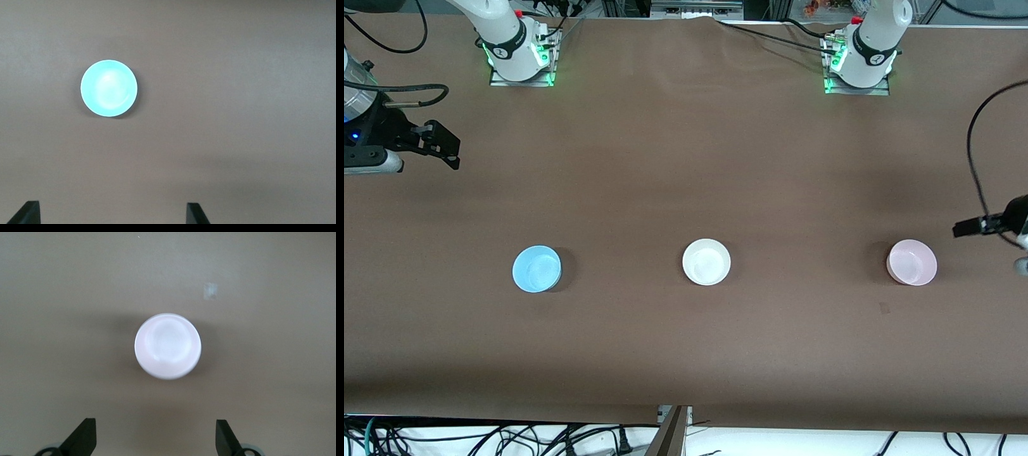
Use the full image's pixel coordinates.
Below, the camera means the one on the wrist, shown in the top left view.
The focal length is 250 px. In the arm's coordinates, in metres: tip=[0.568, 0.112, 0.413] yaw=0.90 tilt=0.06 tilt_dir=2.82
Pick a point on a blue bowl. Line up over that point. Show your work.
Blue bowl: pixel (109, 88)
Where the gripper would land: (129, 132)
Gap right in the image ≈ -0.044 m
Gap up in the image ≈ 0.102 m
Image right, in the arm's axes = (cos(yaw), sin(yaw)) = (cos(0.90), sin(0.90)) = (0.622, 0.783)
Image up, in the arm's axes = (-sin(yaw), cos(yaw)) = (-0.783, 0.622)
Move = gap right × image right + gap up × image up = -0.044 × (0.622, 0.783) + 0.102 × (-0.783, 0.622) = (-0.107, 0.029) m
Target = tip + move = (0.568, 0.112) + (-0.107, 0.029) = (0.461, 0.141) m
Distance to move = √((-0.107)² + 0.029²) = 0.111 m
Already lined up (within 0.02 m)? 0.111 ≥ 0.02, so no
